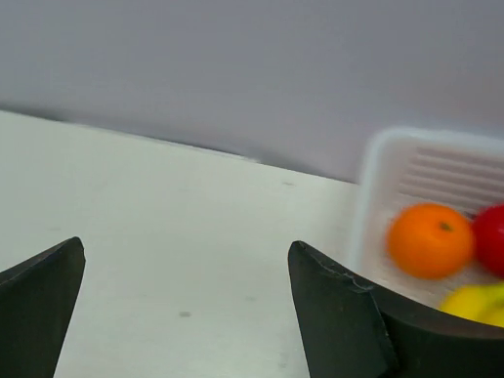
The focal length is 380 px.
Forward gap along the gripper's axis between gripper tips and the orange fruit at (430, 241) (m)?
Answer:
The remaining forward travel before the fingers are even with the orange fruit at (430, 241) is 0.119 metres.
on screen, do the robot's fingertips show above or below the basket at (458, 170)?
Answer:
The robot's fingertips appear below the basket at (458, 170) in the image.
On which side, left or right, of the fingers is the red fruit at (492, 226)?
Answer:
Relative to the gripper, the red fruit at (492, 226) is on the right.
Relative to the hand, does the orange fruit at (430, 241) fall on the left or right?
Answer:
To grasp the orange fruit at (430, 241), the jaws have to slide right.
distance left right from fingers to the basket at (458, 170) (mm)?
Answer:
Compared with the fingertips, the basket at (458, 170) sits off to the side by 264 millimetres right.
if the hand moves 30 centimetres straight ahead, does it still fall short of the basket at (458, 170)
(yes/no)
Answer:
No
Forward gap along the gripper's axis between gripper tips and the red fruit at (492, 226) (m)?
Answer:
Ignoring sideways offset, the red fruit at (492, 226) is ahead of the fingertips along the gripper's axis by 0.134 metres.
